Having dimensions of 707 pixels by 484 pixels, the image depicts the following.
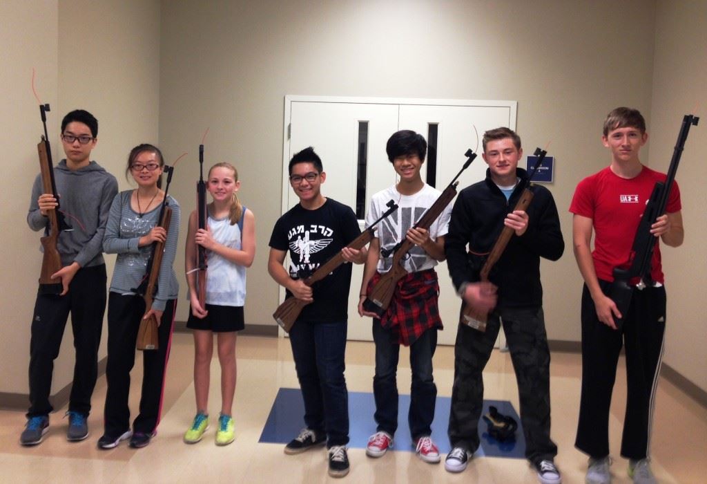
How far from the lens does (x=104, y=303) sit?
285 centimetres

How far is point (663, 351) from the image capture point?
2445 mm

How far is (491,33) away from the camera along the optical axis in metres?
4.62

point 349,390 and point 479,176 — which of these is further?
point 479,176

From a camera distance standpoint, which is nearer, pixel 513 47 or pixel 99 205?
pixel 99 205

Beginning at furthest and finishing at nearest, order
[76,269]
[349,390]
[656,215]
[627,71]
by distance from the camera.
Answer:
[627,71] > [349,390] > [76,269] > [656,215]

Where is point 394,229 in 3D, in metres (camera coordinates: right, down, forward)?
(0.17, -0.05, 2.62)

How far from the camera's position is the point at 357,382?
381 cm

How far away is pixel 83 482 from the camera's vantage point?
94.3 inches

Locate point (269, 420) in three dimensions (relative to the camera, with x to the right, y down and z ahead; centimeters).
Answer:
(-42, 89, 311)

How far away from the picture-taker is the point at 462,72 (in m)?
4.66

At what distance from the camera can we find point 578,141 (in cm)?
462

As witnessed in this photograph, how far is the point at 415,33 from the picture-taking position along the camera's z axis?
184 inches

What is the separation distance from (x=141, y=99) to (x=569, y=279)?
3408 millimetres

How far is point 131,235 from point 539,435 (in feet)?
6.26

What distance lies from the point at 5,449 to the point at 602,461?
251 centimetres

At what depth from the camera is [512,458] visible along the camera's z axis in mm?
2742

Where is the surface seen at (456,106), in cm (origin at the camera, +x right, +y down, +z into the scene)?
(78, -102, 467)

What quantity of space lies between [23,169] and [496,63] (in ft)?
10.7

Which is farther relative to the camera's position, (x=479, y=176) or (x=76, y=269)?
(x=479, y=176)

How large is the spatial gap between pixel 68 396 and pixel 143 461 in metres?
0.96

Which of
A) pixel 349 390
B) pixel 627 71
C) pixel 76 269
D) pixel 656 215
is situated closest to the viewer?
pixel 656 215

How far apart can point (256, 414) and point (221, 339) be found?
0.59m
